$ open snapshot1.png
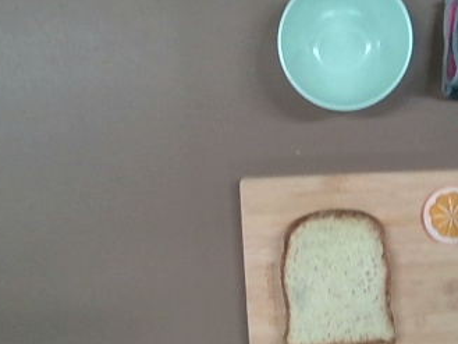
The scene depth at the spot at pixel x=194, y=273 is 576 millimeters.
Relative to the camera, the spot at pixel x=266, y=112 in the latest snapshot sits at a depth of 547 millimeters.
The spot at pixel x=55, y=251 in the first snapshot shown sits 596 millimeters from the camera.
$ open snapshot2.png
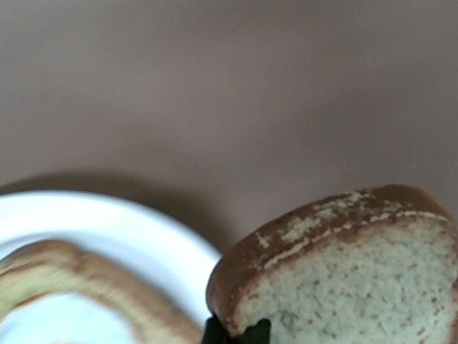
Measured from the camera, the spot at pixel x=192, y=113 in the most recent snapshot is 288 millimeters away.
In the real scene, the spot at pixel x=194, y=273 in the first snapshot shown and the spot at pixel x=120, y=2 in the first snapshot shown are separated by 285 millimeters, point to point.
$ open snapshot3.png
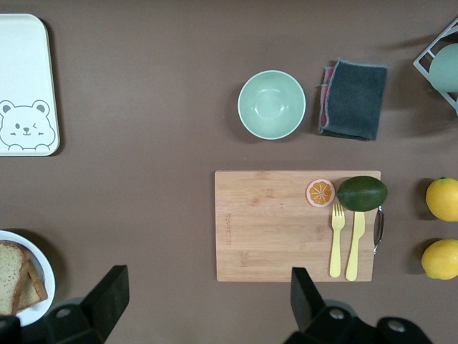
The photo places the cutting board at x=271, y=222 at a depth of 568 millimeters.
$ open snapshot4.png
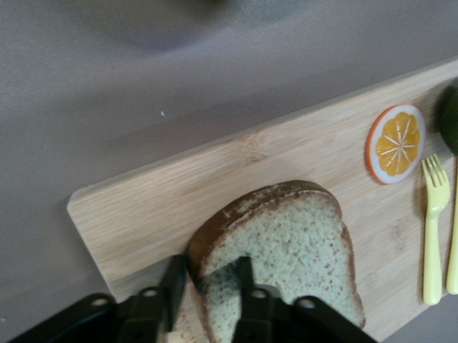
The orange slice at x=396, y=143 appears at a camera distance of 197 millimeters.
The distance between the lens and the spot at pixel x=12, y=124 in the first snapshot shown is 587 millimeters.
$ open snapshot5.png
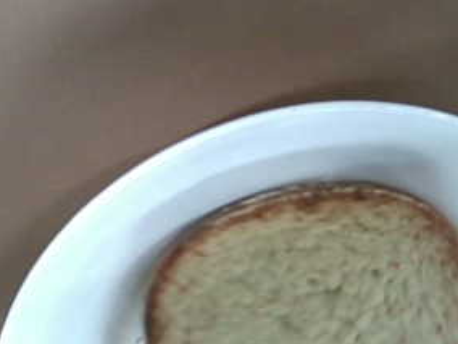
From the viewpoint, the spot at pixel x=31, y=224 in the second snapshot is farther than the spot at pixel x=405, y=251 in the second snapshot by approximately 120 millimeters.
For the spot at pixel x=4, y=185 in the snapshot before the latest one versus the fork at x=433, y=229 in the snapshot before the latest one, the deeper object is the fork at x=433, y=229 in the snapshot before the latest one.
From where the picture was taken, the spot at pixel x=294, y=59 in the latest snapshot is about 206 millimeters away.
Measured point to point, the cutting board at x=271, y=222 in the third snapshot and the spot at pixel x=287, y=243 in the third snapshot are 57 millimeters apart.
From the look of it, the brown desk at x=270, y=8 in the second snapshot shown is 267 millimeters from the camera.
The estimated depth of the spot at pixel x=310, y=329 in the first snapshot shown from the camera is 554 millimeters.
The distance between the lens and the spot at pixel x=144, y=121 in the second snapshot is 287 millimeters.
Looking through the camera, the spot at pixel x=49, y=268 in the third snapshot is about 583 millimeters away.
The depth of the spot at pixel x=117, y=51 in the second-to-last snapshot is 136 millimeters.
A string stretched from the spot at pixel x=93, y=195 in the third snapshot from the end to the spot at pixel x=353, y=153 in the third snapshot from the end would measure 546 millimeters.
